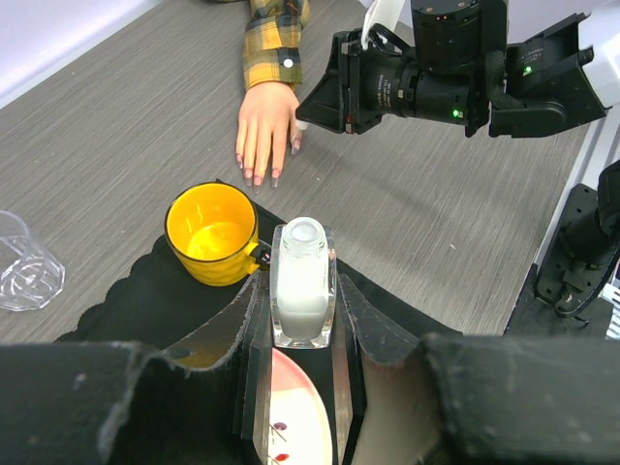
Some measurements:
### Tell me the distance between the camera and the spot at (592, 223).
The distance between the lens and the spot at (592, 223) is 44.0 cm.

### So how far is the yellow cup @ (211, 232) from the spot at (443, 17)?
The real-world distance between the yellow cup @ (211, 232) and the spot at (443, 17) is approximately 31.0 cm.

### Hey, which is nearer the camera, the spot at (384, 172) or the yellow cup @ (211, 232)?
Comparing the spot at (384, 172) with the yellow cup @ (211, 232), the nearer to the camera is the yellow cup @ (211, 232).

### I want to know how far the spot at (14, 129) is from the camera.
The spot at (14, 129) sits 49.6 cm from the camera.

### the depth at the spot at (443, 17)?
The spot at (443, 17) appears at a camera distance of 26.9 cm.

